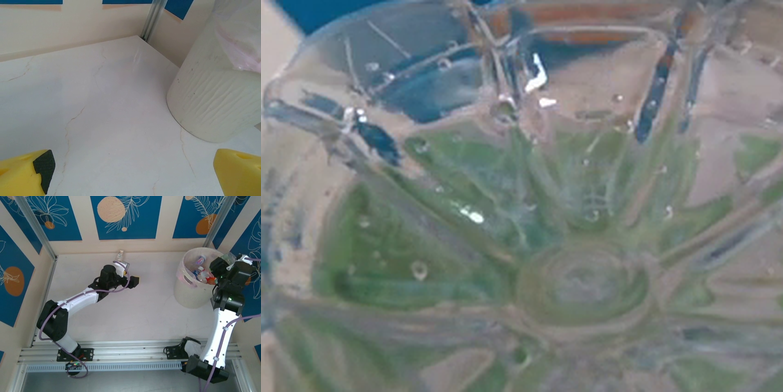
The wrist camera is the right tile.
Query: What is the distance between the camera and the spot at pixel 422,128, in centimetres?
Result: About 18.5 centimetres from the camera.
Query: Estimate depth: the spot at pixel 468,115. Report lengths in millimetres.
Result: It's 184 millimetres away.
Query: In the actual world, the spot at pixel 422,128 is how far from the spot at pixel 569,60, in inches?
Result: Around 1.6 inches, point to point.
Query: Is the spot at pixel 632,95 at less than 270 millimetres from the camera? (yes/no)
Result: Yes.
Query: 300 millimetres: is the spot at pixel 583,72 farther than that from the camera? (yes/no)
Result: No.
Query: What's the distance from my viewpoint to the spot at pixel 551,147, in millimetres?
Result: Estimated at 178 millimetres.
